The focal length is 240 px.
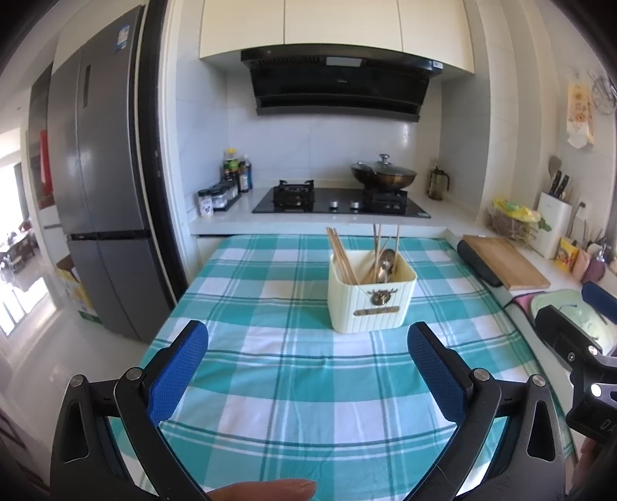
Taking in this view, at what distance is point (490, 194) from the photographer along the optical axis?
0.818 meters

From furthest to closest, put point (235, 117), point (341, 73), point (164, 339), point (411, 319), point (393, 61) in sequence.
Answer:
point (235, 117) → point (341, 73) → point (393, 61) → point (411, 319) → point (164, 339)

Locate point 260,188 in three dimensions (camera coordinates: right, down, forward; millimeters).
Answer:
(-262, -383, 1319)

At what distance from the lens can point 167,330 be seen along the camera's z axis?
1.490 ft

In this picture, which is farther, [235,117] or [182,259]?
[235,117]

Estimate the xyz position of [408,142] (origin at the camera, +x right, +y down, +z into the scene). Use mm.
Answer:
(595, -662, 1189)

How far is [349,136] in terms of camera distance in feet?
3.959

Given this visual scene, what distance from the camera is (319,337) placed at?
0.460m

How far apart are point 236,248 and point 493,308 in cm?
81.8

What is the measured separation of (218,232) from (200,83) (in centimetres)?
69.5

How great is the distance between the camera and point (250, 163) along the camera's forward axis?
4.152 feet

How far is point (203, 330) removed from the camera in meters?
0.104

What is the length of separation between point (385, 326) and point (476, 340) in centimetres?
22.6

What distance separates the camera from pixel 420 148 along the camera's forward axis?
3.927 ft

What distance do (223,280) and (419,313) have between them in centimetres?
51.6

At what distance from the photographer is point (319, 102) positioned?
103.9cm

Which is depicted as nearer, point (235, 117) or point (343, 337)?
point (343, 337)
